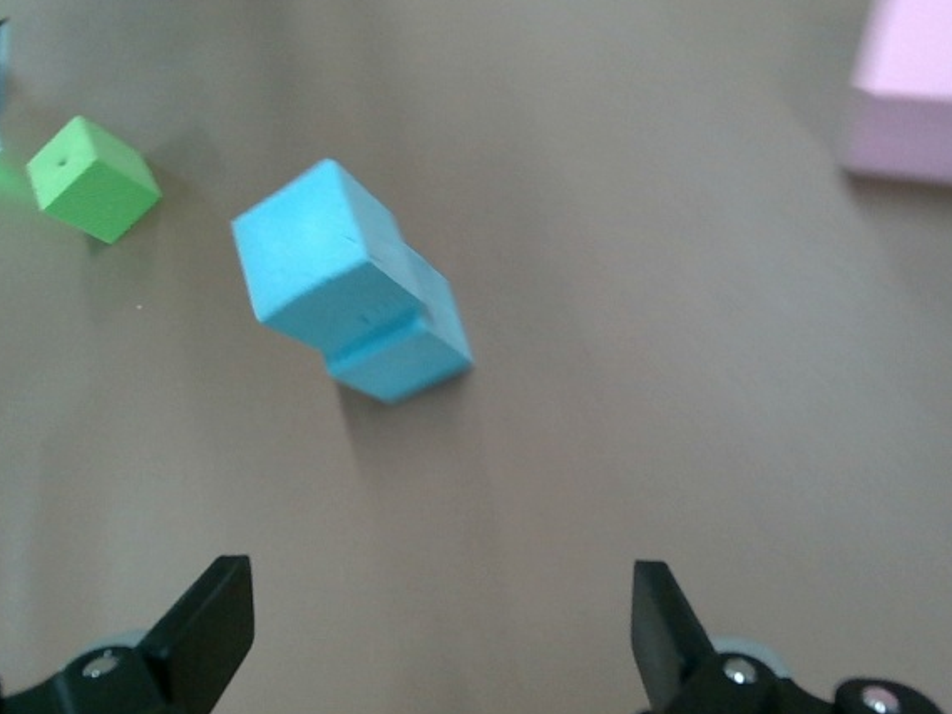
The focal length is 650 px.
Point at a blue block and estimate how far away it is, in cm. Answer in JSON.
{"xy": [332, 281], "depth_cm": 28.0}
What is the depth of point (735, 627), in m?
0.293
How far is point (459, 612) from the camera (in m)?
0.341
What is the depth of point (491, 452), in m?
0.360
